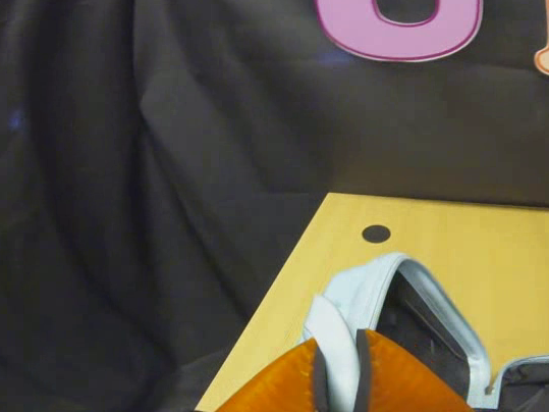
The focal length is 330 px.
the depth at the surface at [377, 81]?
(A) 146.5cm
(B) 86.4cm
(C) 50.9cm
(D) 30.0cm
(C) 50.9cm
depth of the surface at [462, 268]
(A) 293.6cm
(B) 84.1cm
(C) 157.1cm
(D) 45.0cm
(D) 45.0cm
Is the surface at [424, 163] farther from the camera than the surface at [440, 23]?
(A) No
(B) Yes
(B) Yes
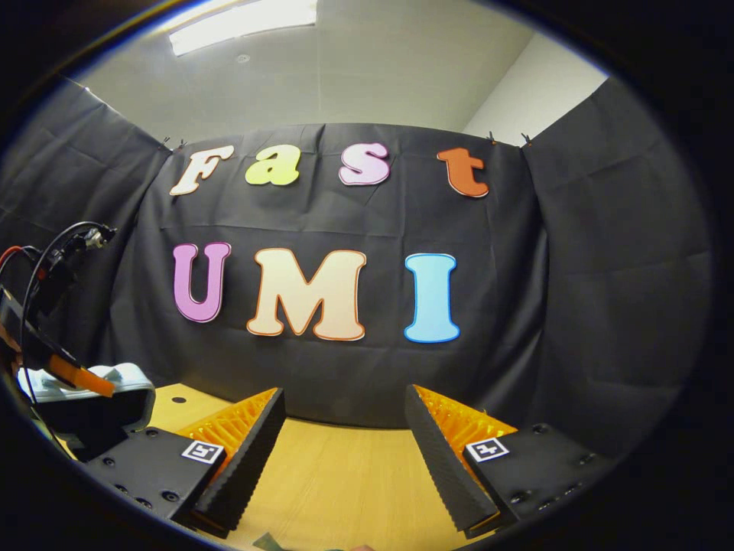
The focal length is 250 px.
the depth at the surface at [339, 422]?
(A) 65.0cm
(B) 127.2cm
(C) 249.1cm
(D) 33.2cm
(A) 65.0cm
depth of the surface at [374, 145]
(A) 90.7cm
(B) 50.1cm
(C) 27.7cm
(A) 90.7cm
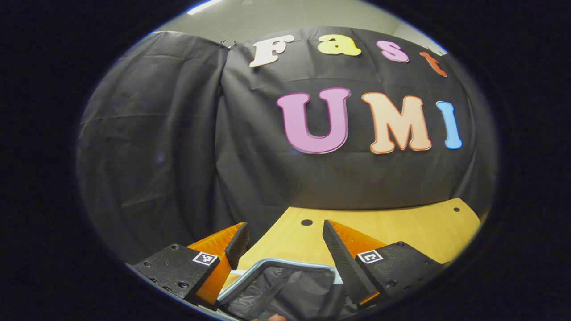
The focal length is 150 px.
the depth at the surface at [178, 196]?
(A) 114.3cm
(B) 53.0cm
(B) 53.0cm
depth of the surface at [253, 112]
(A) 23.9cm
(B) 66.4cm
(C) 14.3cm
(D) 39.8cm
(B) 66.4cm
